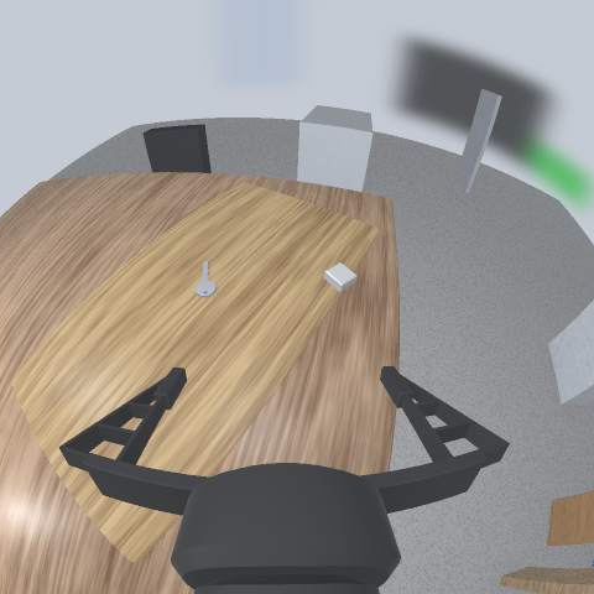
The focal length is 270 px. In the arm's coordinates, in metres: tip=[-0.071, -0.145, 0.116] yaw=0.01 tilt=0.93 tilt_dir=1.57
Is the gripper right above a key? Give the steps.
Key: pixel (206, 284)
Where the gripper would land if it went straight down: (282, 416)
Gap right in the image ≈ -0.085 m
Gap up in the image ≈ 0.144 m
Image right, in the arm's axes = (cos(yaw), sin(yaw)) = (cos(0.01), sin(0.01)) = (1.000, 0.010)
Image up, in the arm's axes = (-sin(yaw), cos(yaw)) = (-0.010, 1.000)
Move = gap right × image right + gap up × image up = -0.085 × (1.000, 0.010) + 0.144 × (-0.010, 1.000) = (-0.086, 0.143) m
Goal = tip + move = (-0.071, -0.145) + (-0.086, 0.143) = (-0.157, -0.002) m
Distance to move = √((-0.086)² + 0.143²) = 0.167 m
Lined up (within 0.02 m)? 0.167 ≥ 0.02, so no
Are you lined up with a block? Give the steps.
Block: pixel (340, 276)
Where the gripper would land if it went straight down: (282, 416)
Gap right in the image ≈ 0.064 m
Gap up in the image ≈ 0.144 m
Image right, in the arm's axes = (cos(yaw), sin(yaw)) = (cos(0.01), sin(0.01)) = (1.000, 0.010)
Image up, in the arm's axes = (-sin(yaw), cos(yaw)) = (-0.010, 1.000)
Move = gap right × image right + gap up × image up = 0.064 × (1.000, 0.010) + 0.144 × (-0.010, 1.000) = (0.063, 0.145) m
Goal = tip + move = (-0.071, -0.145) + (0.063, 0.145) = (-0.008, 0.000) m
Distance to move = √(0.063² + 0.145²) = 0.158 m
Lined up (within 0.02 m)? 0.158 ≥ 0.02, so no
